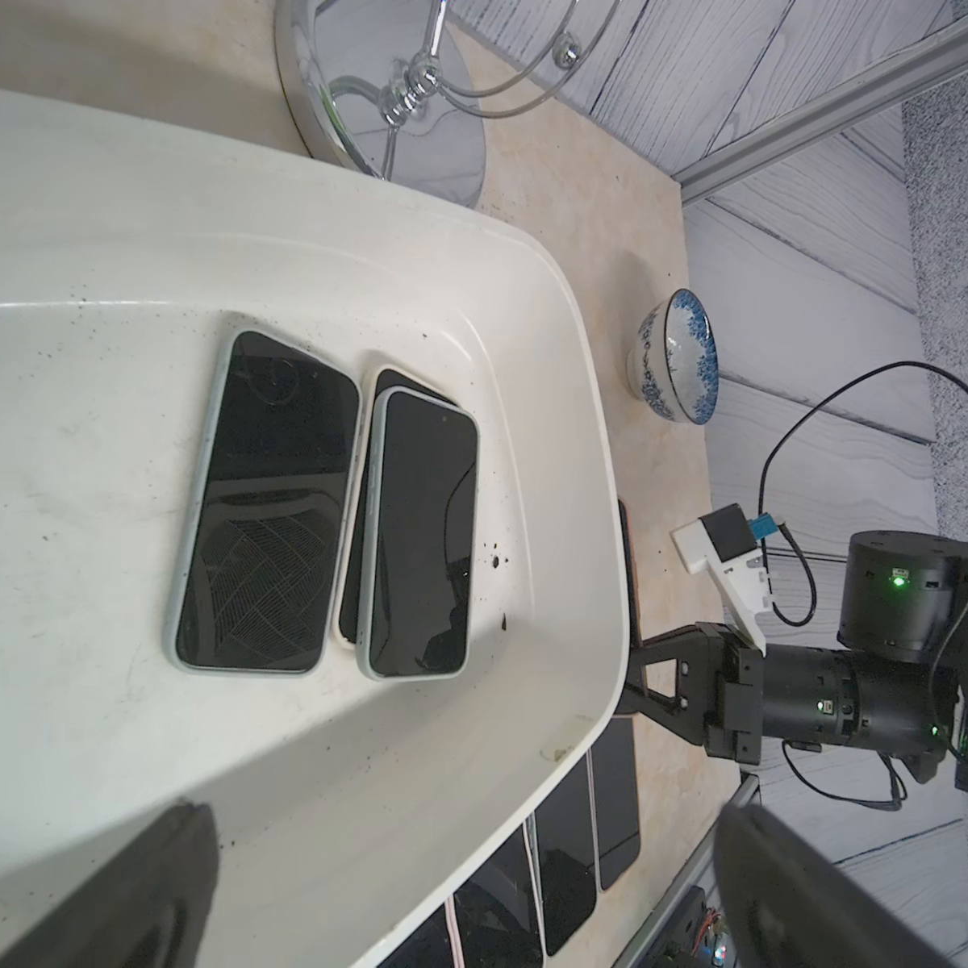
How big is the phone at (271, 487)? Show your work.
Physical size ≈ 14.7 cm
Endpoints: (238, 671), (297, 347)
Size in the image = √((297 - 238)² + (671 - 347)²) = 329 px
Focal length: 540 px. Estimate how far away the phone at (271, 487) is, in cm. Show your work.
Depth = focal length · physical size / size in the image = 540 · 14.7 / 329 = 24.1 cm
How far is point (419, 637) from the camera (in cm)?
29.8
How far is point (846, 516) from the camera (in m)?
0.645
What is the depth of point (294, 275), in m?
0.262
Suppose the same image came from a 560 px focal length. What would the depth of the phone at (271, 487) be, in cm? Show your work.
Depth = focal length · physical size / size in the image = 560 · 14.7 / 329 = 25.0 cm
